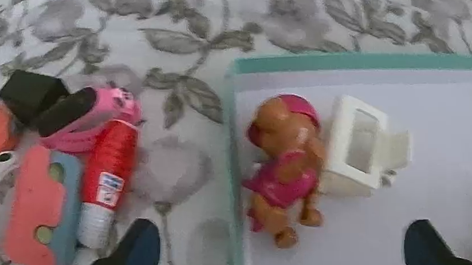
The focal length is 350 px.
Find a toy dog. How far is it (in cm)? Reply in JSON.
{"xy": [282, 130], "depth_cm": 17.8}
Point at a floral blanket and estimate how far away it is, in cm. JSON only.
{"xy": [152, 6], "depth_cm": 26.8}
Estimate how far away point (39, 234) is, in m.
0.15
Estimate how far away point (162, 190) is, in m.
0.20
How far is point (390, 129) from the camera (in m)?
0.22
